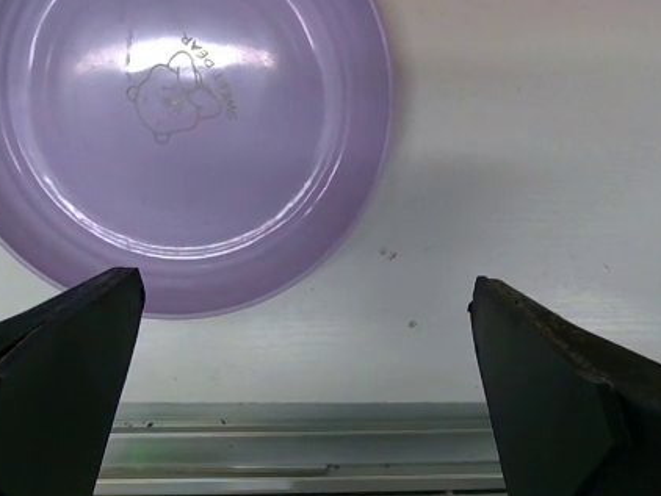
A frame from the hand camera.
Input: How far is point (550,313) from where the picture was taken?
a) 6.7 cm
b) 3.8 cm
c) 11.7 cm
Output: c) 11.7 cm
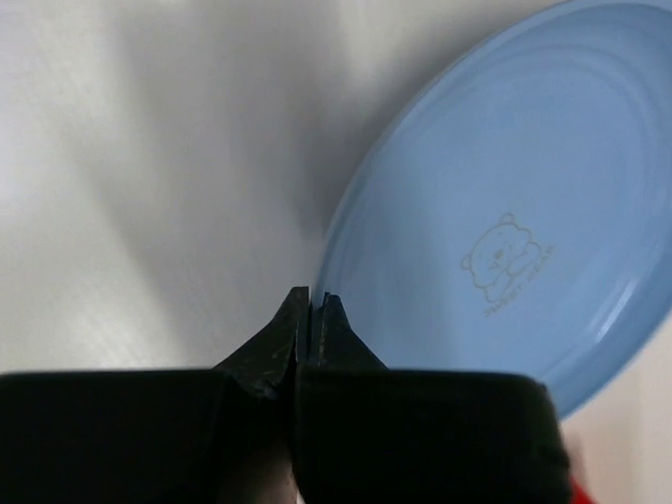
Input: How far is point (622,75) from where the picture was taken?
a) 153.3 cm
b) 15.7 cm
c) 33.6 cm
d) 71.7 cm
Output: b) 15.7 cm
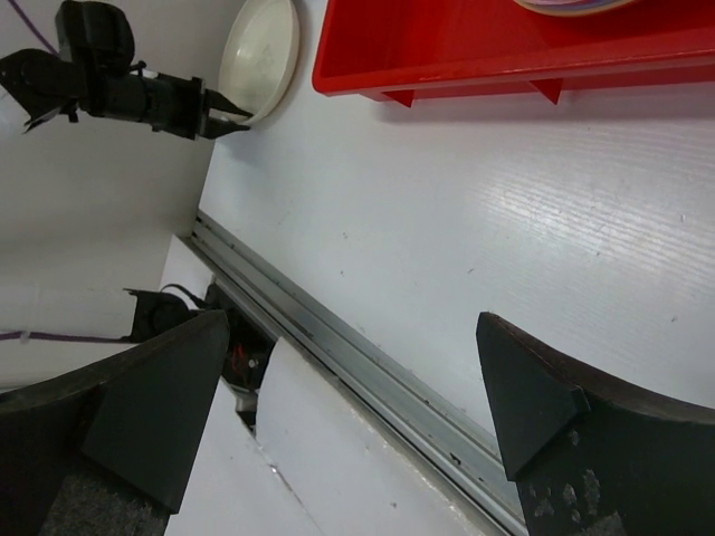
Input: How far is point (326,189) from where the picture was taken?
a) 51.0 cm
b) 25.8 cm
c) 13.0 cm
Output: a) 51.0 cm
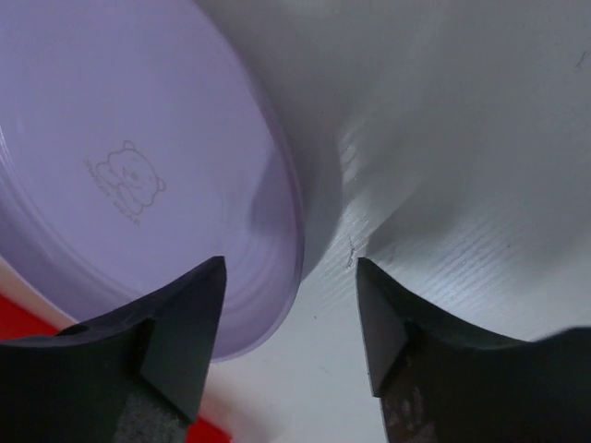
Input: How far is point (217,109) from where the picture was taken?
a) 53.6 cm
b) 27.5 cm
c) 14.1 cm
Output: c) 14.1 cm
